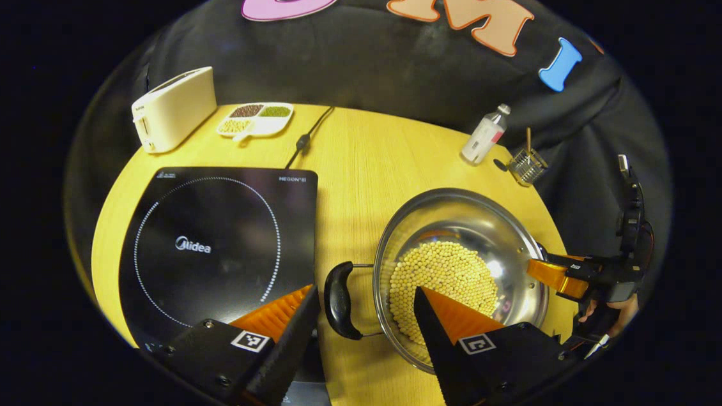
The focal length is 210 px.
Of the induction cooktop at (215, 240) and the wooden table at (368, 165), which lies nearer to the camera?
The induction cooktop.
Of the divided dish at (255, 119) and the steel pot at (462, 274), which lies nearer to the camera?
The steel pot.
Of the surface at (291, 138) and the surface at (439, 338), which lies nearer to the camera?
The surface at (439, 338).
